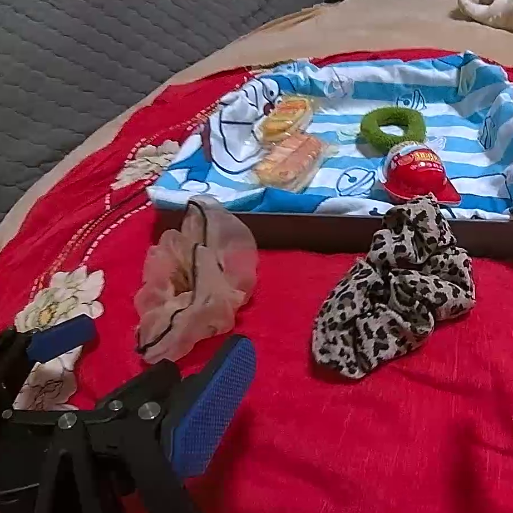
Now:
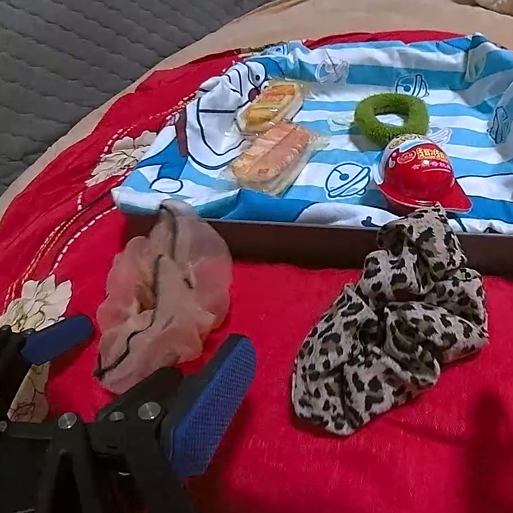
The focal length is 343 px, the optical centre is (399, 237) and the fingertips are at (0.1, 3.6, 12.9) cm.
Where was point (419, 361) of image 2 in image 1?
[417, 314]
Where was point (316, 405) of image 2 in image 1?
[333, 351]
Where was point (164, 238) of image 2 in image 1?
[195, 230]
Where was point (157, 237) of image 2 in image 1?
[188, 230]
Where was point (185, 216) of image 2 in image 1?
[213, 210]
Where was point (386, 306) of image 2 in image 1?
[390, 271]
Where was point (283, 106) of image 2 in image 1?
[297, 119]
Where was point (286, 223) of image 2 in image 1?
[305, 214]
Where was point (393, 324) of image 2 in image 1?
[395, 284]
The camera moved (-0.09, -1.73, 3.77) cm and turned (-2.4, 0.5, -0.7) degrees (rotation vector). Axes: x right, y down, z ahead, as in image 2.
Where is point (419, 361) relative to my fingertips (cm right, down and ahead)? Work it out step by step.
In image 1: (417, 314)
Lens distortion: small
With the camera's turn undone = (417, 314) rotated by (2.4, -0.5, 0.7) degrees = (413, 299)
Disparity in y = 299 - 361 = -62 px
Pixels from centre = 299 - 237 = 62 px
Depth = (focal length · move down - pixels from centre · move ahead) / disparity = (343 · (-1.73) - 62 · 3.77) / (-62) = (-593.39 - 233.74) / (-62) = -827.13 / (-62) = 13.3 cm
Right of the camera ≈ 0.8 cm
Down from the camera ≈ 5.1 cm
From the fingertips = (right, down, depth) - fingertips = (0.8, 5.1, 13.3) - (0.1, 3.6, 12.9) = (0.7, 1.5, 0.4) cm
Between the fingers? maybe
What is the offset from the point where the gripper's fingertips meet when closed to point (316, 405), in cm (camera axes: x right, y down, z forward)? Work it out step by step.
In image 1: (333, 351)
Lens distortion: too large to triangulate
Depth by eye ≈ 11.8 cm
Right of the camera ≈ -3.2 cm
Down from the camera ≈ 6.5 cm
From the fingertips = (right, down, depth) - fingertips = (-3.2, 6.5, 11.8) - (0.1, 3.6, 12.9) = (-3.3, 2.9, -1.1) cm
Between the fingers? no
